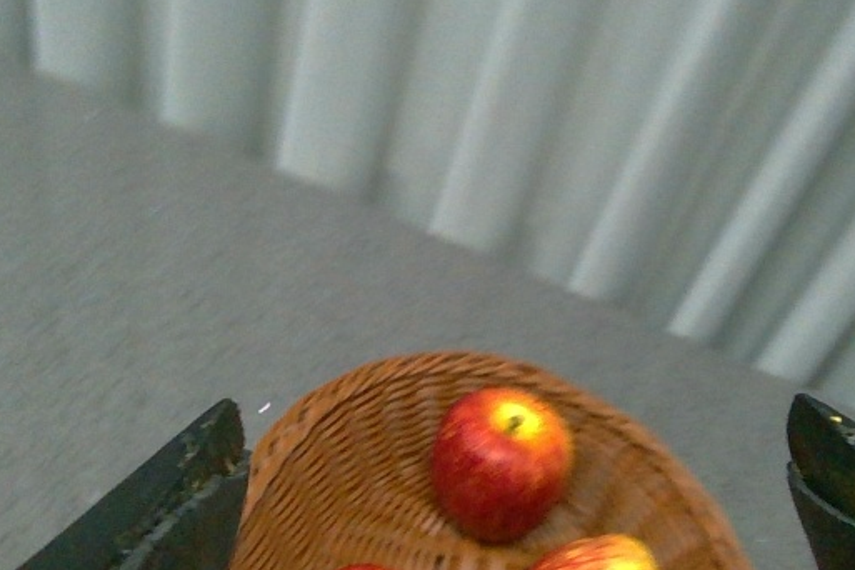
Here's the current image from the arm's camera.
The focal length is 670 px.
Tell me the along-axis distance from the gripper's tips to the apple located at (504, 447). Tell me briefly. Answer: Approximately 6.0 inches.
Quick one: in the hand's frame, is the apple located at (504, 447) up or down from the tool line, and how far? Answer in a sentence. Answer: You need 6.5 inches down.
